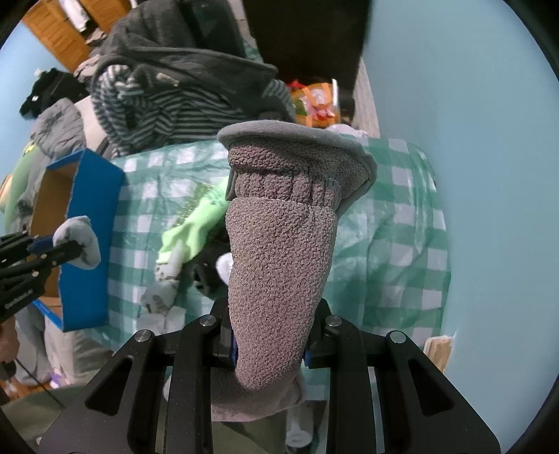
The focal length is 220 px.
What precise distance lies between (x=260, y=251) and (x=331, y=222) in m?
0.029

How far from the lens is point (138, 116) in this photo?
469 millimetres

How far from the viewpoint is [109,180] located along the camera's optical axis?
310mm

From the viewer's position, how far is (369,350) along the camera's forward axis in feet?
0.213

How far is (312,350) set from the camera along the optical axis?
69 millimetres

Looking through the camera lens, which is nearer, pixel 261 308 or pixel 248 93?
pixel 261 308

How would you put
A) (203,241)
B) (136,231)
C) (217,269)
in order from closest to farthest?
(217,269) < (203,241) < (136,231)

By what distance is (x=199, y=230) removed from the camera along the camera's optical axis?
10.12 inches

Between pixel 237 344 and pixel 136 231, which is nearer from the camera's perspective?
pixel 237 344

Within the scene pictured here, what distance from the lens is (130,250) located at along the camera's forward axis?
0.311m

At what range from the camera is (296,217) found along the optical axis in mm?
76

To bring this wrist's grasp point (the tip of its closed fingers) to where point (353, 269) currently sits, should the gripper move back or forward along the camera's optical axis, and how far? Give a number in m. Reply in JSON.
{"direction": "forward", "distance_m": 0.127}

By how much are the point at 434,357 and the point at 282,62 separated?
116.2cm

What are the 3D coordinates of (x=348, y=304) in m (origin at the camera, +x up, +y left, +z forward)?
(-0.099, -0.099, 0.249)

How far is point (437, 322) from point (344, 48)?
1.014 meters

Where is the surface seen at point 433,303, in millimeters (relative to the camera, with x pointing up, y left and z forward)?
(-109, -229, 225)

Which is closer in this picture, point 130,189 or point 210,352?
point 210,352

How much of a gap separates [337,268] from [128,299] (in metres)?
0.336

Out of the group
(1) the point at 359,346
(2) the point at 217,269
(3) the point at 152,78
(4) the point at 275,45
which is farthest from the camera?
(4) the point at 275,45

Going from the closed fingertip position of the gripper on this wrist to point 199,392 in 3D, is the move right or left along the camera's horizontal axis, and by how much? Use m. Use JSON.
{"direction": "left", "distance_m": 0.021}

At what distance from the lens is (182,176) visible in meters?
0.323

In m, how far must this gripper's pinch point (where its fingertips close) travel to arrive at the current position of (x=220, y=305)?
0.044

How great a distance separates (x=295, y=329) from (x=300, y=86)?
3.386ft

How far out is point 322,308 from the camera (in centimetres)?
9.0

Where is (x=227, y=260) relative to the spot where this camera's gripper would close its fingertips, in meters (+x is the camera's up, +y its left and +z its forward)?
(-0.001, 0.049, 0.105)

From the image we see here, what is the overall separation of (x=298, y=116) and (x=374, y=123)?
0.973 feet

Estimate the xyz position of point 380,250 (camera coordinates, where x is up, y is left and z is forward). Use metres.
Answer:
(-0.031, -0.145, 0.256)
